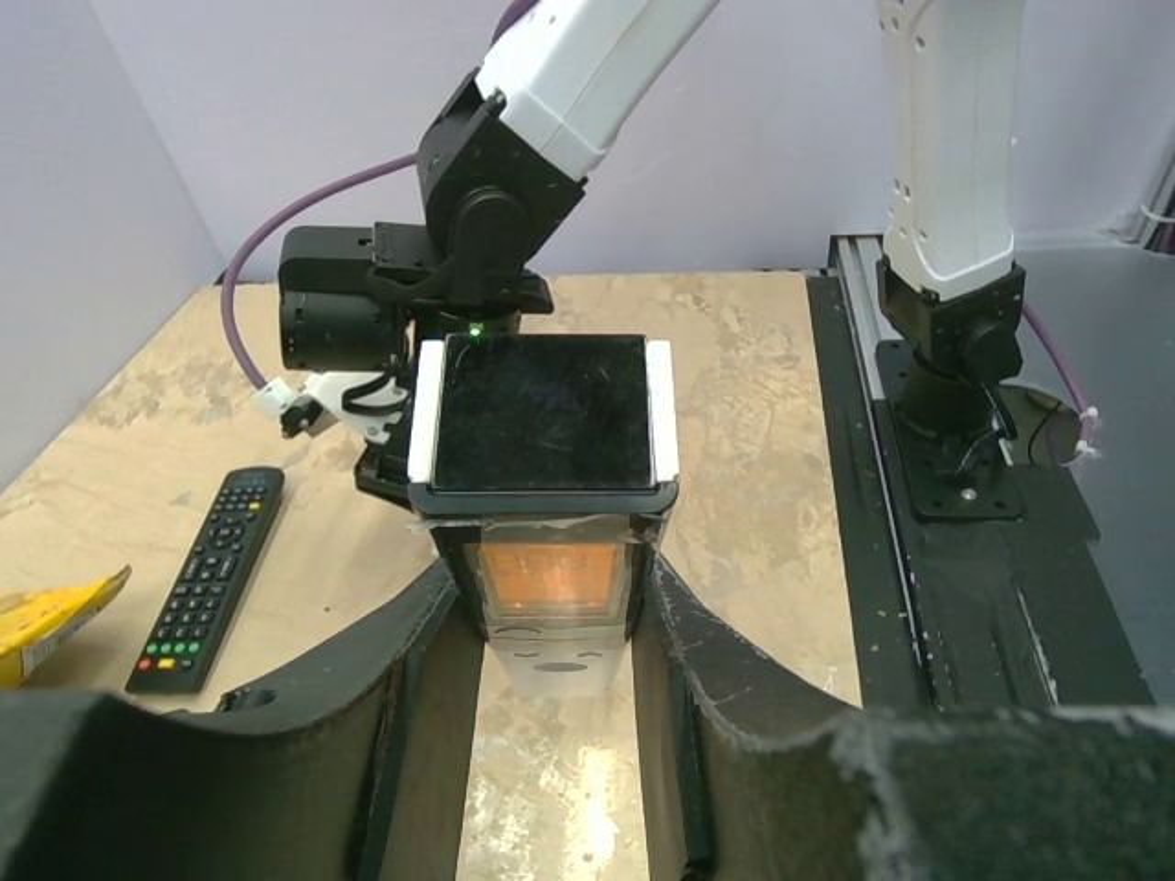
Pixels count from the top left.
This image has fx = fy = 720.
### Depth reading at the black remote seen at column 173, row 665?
Around 46 centimeters.

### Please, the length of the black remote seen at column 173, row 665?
close to 18 centimeters

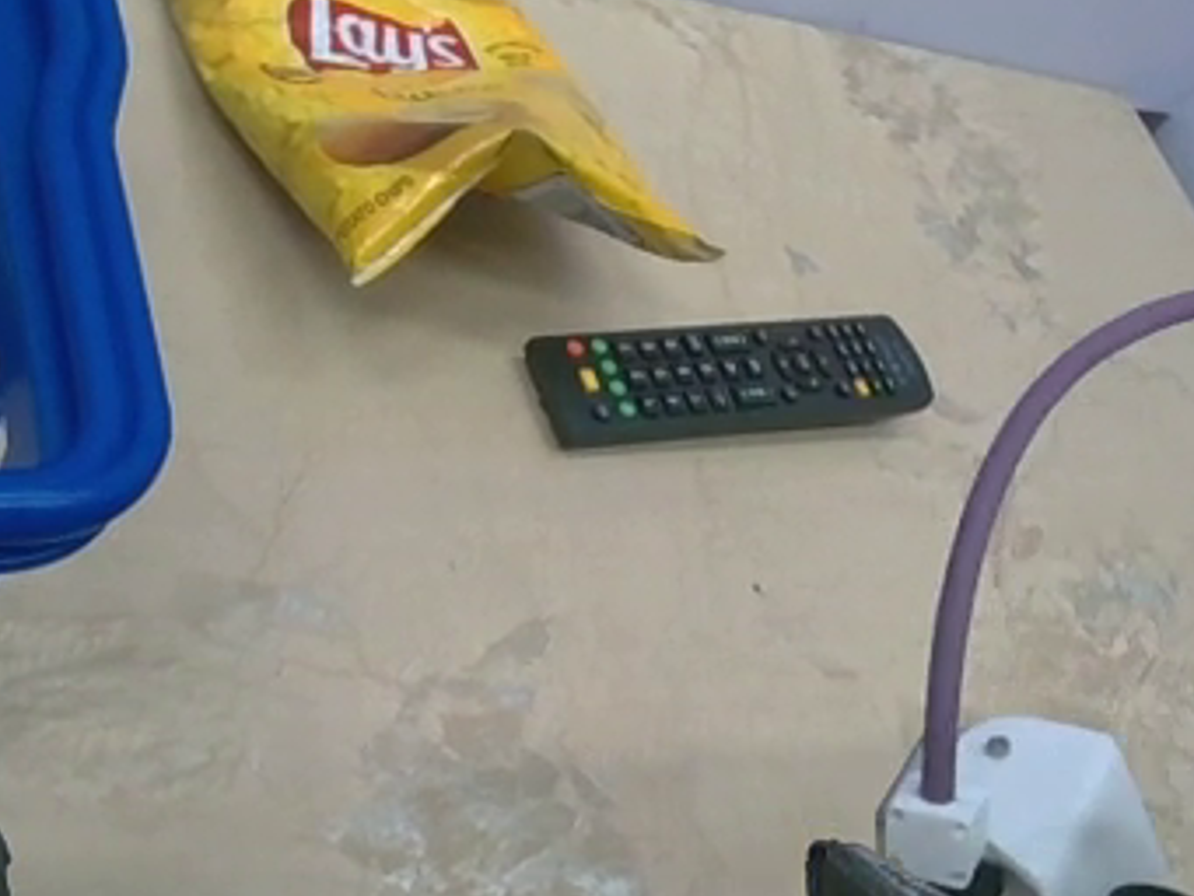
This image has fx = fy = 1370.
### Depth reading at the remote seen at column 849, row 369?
Around 57 centimeters.

